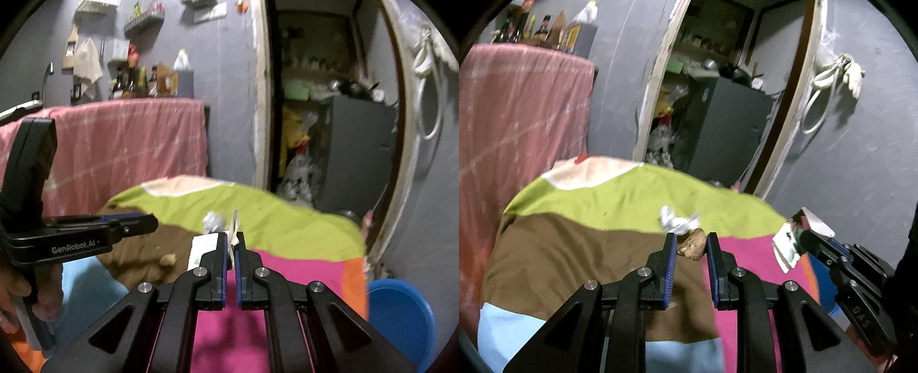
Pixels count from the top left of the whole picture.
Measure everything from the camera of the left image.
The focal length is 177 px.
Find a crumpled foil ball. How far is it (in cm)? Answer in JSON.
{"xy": [213, 222], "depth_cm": 24.8}
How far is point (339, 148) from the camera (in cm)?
86.9
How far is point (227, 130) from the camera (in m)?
0.73
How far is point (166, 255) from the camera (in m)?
0.22
